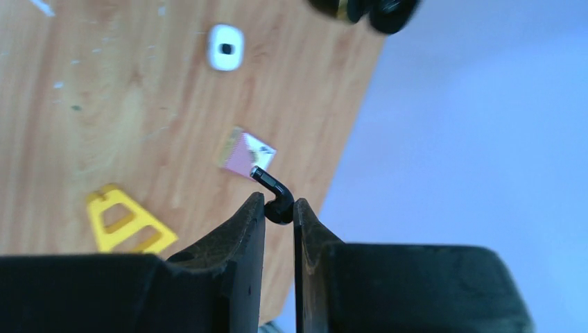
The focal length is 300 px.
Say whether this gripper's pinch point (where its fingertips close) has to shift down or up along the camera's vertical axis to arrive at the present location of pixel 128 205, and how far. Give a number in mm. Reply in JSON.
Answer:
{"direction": "down", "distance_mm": 31}

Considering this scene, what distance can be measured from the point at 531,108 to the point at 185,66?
0.57 metres

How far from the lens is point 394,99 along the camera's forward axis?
0.66 m

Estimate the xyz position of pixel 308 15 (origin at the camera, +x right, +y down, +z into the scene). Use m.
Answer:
(0.027, -0.238, 0.473)

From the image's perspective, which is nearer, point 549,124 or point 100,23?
point 100,23

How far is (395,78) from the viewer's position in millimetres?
661

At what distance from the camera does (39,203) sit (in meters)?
0.30

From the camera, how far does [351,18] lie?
12.4 centimetres

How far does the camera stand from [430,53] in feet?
2.04

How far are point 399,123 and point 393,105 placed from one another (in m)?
0.04

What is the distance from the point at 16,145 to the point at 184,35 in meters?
0.20

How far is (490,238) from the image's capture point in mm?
539

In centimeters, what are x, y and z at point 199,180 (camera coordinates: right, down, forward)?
(-13.4, 2.3, 43.6)

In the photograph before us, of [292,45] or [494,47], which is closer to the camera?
[292,45]

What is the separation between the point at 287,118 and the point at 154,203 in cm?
25.8

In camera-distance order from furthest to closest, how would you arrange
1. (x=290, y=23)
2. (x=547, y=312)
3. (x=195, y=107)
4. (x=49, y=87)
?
(x=547, y=312) > (x=290, y=23) > (x=195, y=107) > (x=49, y=87)

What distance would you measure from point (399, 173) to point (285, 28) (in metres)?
0.39

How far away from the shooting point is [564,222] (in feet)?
1.58

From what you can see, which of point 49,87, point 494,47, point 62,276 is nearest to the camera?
point 62,276

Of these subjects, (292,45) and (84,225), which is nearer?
(84,225)

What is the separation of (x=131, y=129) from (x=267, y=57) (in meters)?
0.22

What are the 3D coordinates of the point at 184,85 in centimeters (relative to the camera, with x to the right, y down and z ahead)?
(-13.1, -9.7, 36.4)

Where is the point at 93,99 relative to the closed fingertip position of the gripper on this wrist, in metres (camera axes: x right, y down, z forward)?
(-0.195, -0.084, 0.150)

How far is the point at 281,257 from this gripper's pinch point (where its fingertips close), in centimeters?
58.2

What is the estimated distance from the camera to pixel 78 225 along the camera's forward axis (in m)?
0.33

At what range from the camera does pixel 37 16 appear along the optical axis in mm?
247

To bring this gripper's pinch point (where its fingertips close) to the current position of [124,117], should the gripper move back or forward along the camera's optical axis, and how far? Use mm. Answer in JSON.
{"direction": "forward", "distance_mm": 178}
